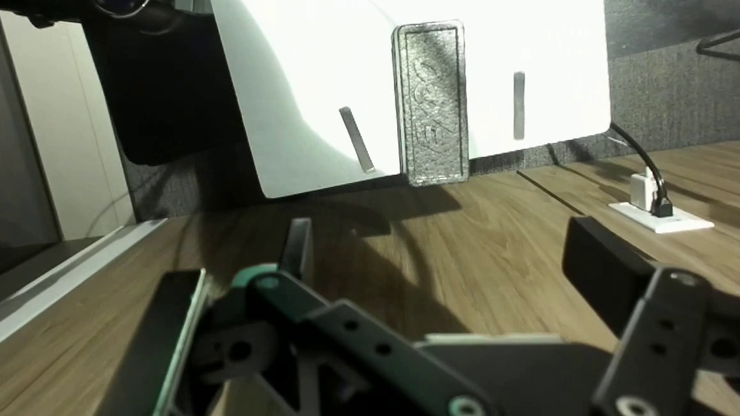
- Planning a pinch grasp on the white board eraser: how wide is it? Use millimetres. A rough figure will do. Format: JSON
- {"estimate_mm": 54}
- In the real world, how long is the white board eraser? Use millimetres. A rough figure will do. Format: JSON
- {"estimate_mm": 124}
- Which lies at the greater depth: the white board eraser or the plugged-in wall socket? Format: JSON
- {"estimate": "plugged-in wall socket"}
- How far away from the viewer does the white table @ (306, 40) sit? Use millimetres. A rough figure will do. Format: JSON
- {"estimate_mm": 384}
